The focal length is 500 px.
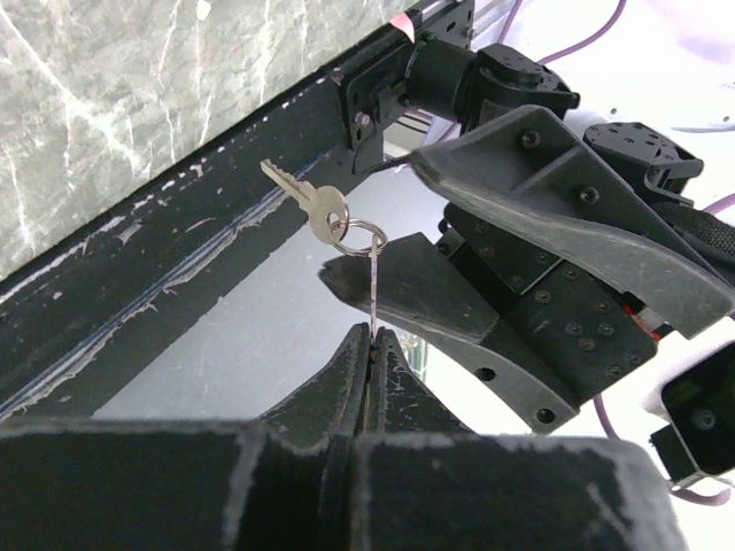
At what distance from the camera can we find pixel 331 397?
9.1 centimetres

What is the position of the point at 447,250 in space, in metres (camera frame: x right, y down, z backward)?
(0.036, -0.011, -0.221)

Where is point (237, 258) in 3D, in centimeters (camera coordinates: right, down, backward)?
(-10.0, -1.3, -39.2)

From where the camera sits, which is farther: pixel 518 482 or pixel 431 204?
pixel 431 204

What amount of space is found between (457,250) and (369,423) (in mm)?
147

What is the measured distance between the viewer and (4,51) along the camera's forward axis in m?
0.22

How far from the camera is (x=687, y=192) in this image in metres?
0.34

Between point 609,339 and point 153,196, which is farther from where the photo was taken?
point 153,196

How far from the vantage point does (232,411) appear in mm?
495

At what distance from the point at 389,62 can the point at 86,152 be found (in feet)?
0.84

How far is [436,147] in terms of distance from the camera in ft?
0.45

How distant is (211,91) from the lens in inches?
12.11

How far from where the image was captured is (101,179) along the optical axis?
0.915 feet

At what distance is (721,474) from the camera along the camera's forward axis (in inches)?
6.67

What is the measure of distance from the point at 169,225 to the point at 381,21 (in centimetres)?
23.7

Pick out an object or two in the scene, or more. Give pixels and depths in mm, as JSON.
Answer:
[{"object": "held key", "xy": [372, 287], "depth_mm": 160}]

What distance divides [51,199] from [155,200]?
6.0cm

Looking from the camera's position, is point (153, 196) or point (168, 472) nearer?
point (168, 472)
